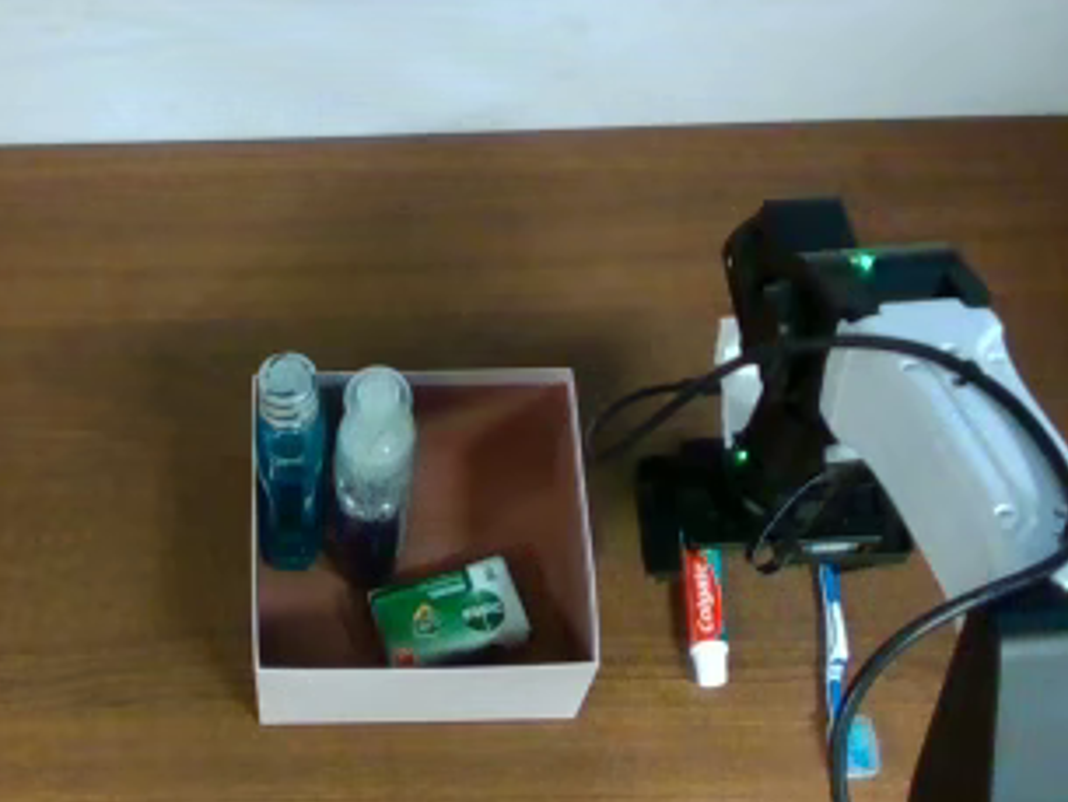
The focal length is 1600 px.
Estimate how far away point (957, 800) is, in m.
0.550
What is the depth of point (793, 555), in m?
0.843
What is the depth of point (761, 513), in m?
0.823
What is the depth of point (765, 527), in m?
0.832
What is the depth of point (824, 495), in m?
0.797
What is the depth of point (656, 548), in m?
0.863
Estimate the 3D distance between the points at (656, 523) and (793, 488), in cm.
8.9
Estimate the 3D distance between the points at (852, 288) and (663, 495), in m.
0.215
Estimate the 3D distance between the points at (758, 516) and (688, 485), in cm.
4.2
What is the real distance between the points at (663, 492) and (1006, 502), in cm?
31.1
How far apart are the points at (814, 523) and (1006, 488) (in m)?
0.256
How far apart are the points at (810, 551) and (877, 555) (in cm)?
4.1
